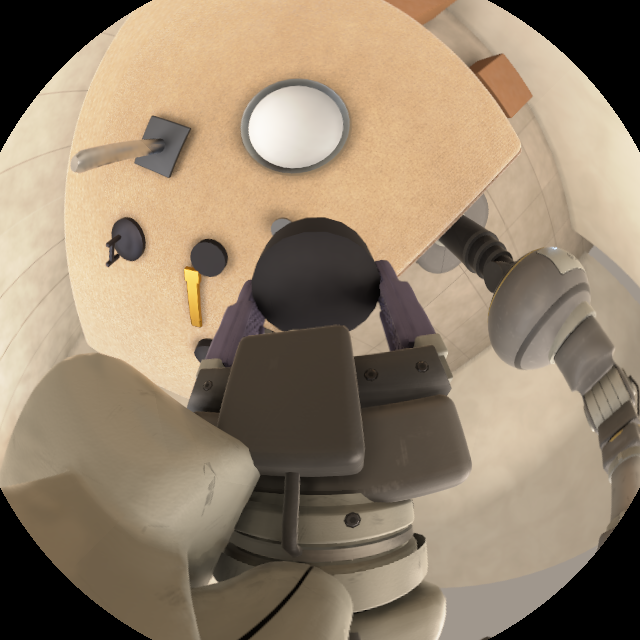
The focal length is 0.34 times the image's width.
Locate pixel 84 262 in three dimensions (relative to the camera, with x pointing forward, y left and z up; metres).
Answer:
(0.351, 0.692, 0.169)

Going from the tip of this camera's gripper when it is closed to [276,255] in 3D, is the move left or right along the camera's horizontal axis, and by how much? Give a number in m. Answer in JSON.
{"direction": "left", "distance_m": 0.022}

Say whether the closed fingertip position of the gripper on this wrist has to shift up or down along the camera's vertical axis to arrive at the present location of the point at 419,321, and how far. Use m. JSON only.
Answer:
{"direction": "down", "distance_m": 0.026}

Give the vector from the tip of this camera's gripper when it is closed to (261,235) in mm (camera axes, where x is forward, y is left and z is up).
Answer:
(218, 107, 132)

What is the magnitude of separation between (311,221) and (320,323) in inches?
2.58

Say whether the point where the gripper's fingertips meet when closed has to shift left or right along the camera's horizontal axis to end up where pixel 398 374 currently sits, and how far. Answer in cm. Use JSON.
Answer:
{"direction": "right", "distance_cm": 2.7}

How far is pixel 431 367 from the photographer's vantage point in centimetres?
6.5

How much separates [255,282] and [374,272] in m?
0.072

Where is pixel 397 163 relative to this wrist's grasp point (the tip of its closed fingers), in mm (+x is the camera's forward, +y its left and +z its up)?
(127, -132, 237)

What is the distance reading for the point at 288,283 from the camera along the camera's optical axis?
12.2cm

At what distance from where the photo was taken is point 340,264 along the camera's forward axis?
0.376 ft

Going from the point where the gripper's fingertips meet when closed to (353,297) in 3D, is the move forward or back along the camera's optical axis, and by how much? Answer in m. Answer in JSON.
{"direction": "back", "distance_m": 0.027}

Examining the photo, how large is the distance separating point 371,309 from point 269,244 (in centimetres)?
7.8

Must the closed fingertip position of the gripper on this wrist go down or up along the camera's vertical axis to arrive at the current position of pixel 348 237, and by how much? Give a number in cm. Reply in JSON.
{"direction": "up", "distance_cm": 2.0}

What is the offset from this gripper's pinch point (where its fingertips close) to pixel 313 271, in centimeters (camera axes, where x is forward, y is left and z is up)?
(-3.9, 0.2, 0.1)

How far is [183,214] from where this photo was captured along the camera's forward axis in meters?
0.328

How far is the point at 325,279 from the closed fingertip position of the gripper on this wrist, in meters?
0.037

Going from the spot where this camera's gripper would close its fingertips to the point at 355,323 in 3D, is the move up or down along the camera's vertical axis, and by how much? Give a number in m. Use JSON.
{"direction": "down", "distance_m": 0.028}

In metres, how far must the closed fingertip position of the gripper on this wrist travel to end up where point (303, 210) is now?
0.253

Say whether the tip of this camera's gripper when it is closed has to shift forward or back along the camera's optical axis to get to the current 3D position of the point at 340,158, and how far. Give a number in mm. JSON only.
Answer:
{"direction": "forward", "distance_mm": 127}
